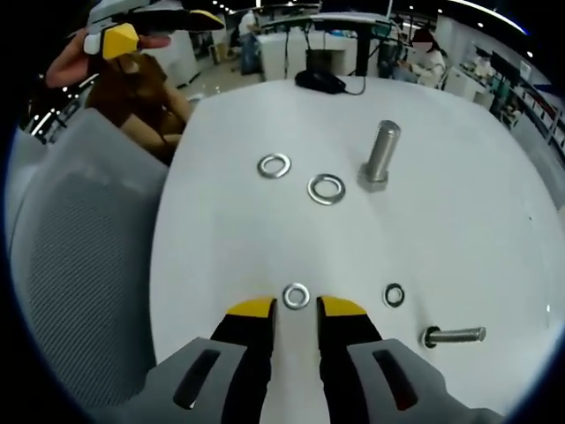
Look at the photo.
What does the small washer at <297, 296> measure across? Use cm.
1.9
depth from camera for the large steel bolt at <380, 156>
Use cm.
13.9
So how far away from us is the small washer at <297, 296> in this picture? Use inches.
5.0
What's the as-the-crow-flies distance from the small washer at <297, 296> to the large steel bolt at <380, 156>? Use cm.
12.9
